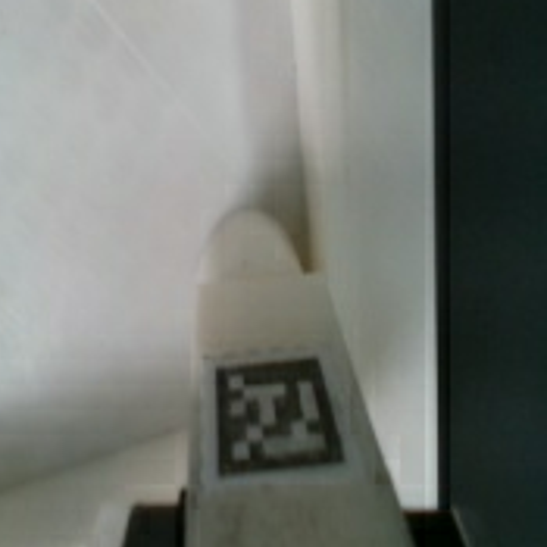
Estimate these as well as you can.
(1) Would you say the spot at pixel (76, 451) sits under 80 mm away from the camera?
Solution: Nope
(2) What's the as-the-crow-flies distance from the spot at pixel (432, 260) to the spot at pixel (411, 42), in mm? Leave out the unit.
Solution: 31
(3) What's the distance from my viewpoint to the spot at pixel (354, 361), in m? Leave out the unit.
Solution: 0.126
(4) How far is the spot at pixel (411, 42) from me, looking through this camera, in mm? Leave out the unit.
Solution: 112
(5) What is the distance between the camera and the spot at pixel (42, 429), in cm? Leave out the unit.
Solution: 14.7
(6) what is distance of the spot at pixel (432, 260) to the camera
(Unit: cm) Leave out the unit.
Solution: 12.3
